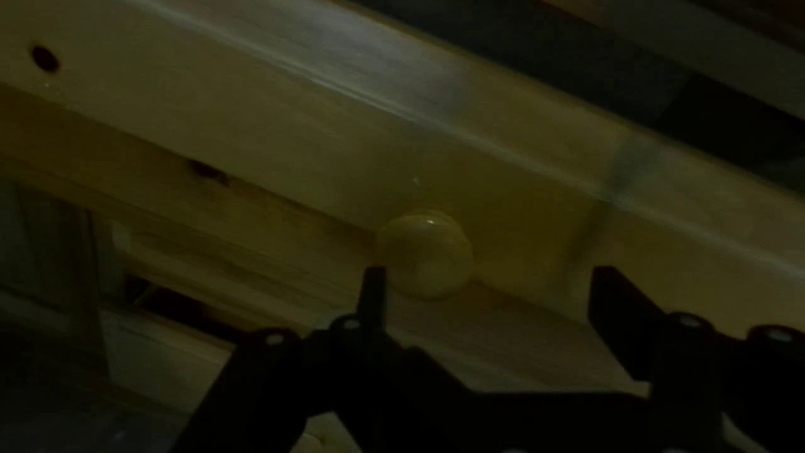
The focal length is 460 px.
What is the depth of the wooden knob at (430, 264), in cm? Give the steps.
Physical size ~ 4.3 cm
Edge pixels: (400, 216), (449, 295)
Size in pixels = sqrt((449 - 400)**2 + (295 - 216)**2) = 93 px
Depth = focal length * physical size / size in pixels = 460 * 4.3 / 93 = 21.3 cm
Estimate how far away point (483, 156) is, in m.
0.187
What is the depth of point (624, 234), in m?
0.196
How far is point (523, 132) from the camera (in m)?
0.181
